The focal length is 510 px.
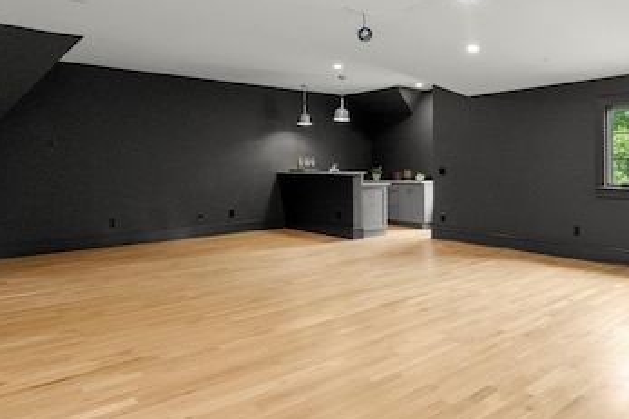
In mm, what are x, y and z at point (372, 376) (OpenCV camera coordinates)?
(356, 952, 2958)

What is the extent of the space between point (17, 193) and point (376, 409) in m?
6.81

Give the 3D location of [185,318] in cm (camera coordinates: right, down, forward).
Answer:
(-98, 85, 435)

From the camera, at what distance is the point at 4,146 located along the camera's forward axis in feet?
25.0

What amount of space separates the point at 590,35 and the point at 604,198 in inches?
100

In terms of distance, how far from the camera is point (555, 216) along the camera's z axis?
6646 millimetres

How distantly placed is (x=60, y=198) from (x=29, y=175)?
501 millimetres

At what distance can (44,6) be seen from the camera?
4905 millimetres

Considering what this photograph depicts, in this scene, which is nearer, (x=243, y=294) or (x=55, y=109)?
(x=243, y=294)

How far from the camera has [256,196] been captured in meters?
9.85

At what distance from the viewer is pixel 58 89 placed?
794cm

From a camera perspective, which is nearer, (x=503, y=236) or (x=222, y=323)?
(x=222, y=323)

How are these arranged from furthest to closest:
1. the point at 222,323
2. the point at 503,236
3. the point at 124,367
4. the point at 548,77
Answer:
the point at 503,236 > the point at 548,77 > the point at 222,323 > the point at 124,367

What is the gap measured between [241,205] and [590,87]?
247 inches

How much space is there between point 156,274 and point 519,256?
4576 mm

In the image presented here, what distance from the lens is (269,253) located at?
7451 millimetres

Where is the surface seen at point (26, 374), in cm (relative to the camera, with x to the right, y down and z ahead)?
(-163, 94, 335)

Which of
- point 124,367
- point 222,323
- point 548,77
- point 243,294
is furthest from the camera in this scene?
point 548,77

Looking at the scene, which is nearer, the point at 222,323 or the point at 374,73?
the point at 222,323

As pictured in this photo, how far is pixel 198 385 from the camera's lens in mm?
3009

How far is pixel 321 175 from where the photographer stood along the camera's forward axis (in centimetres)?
906

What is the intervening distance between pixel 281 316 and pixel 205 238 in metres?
5.14

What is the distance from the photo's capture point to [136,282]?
580cm
